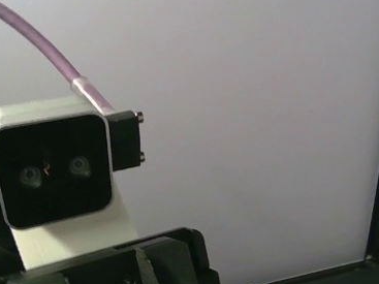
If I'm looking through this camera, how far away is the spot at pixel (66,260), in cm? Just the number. 17.5
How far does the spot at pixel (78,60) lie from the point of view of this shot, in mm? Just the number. 664
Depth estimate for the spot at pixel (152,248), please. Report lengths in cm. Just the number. 17.1
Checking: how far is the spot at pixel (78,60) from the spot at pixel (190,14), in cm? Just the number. 18.4
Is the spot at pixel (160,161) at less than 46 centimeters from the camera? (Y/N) N.
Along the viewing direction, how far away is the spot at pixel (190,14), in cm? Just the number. 70.0
